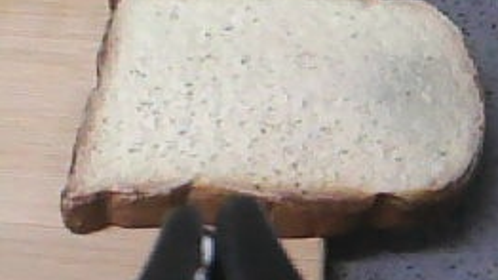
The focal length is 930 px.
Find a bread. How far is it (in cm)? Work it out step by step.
Location: (327, 105)
Edges: (86, 106), (481, 114)
Size in the image = √((481 − 86)² + (114 − 106)²) = 395 px
True size ≈ 13.5 cm
Depth = focal length × true size / size in the image = 930 × 13.5 / 395 = 31.8 cm
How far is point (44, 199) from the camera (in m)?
0.317
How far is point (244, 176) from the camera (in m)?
0.300
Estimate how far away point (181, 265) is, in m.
0.095
